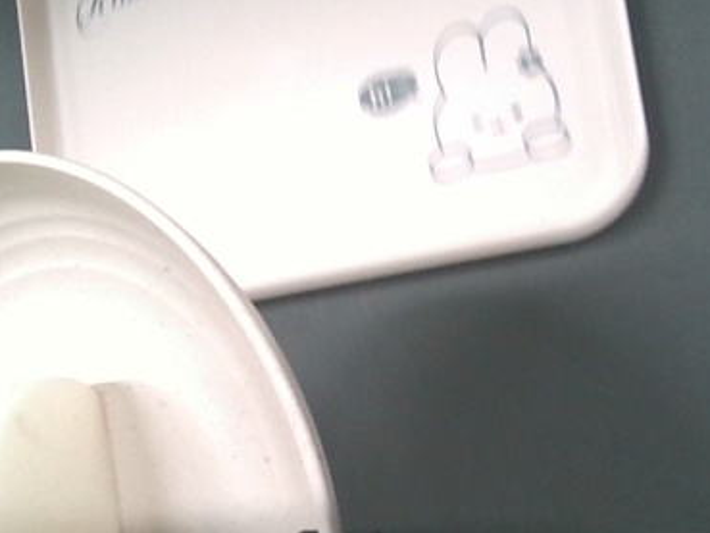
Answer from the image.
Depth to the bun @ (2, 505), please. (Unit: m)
Roughly 0.160 meters.
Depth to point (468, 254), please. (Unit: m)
Roughly 0.305 meters.
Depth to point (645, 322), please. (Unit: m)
Roughly 0.276 meters.
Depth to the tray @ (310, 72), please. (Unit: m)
Roughly 0.341 meters.
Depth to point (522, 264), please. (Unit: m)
Roughly 0.297 meters.
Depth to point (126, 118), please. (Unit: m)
Roughly 0.382 meters.
